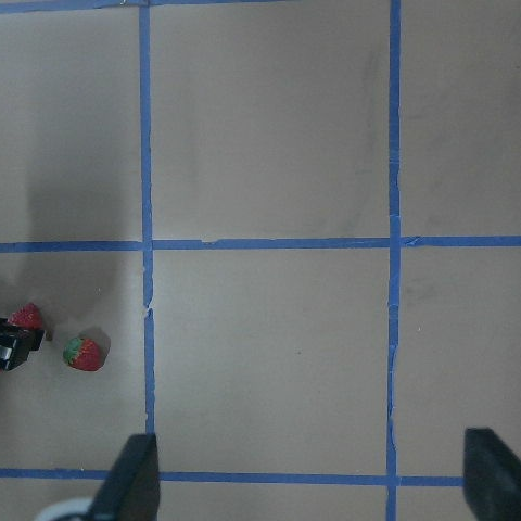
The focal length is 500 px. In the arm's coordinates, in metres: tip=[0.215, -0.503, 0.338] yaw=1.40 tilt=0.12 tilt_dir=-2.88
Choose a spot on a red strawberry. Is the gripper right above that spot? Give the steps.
Red strawberry: at (80, 353)
Going straight down, the gripper lands at: (303, 323)
Offset right in the picture ≈ -0.213 m
Offset up in the picture ≈ -0.024 m
Picture right, in the arm's axes = (cos(yaw), sin(yaw)) = (cos(1.40), sin(1.40)) = (0.170, 0.985)
Picture up, in the arm's axes = (-sin(yaw), cos(yaw)) = (-0.985, 0.170)
Move = offset right × picture right + offset up × picture up = -0.213 × (0.170, 0.985) + (-0.024) × (-0.985, 0.170) = (-0.013, -0.214) m
Goal = tip + move = (0.215, -0.503) + (-0.013, -0.214) = (0.202, -0.717) m
Length of the move = √((-0.013)² + (-0.214)²) = 0.214 m
Lined up (within 0.02 m)? 0.214 ≥ 0.02, so no
